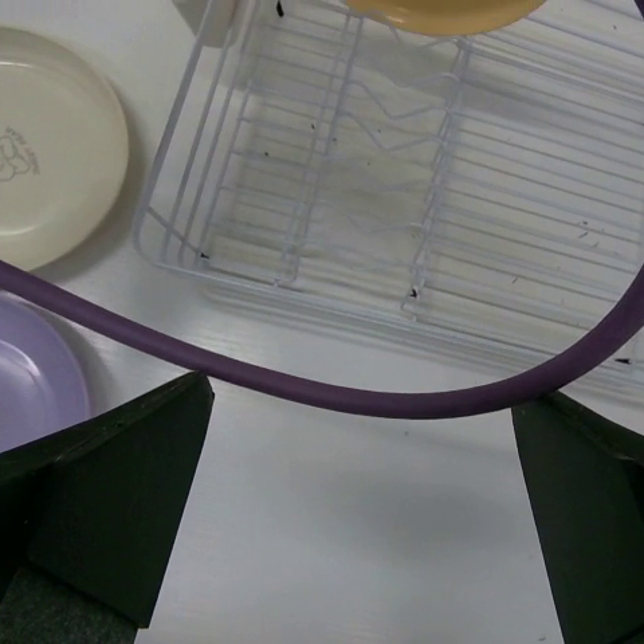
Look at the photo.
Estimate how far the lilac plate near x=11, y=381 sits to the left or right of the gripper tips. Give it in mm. For the lilac plate near x=11, y=381: 261 mm to the left.
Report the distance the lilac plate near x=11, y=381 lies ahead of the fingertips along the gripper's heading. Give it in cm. Something like 12.4 cm.
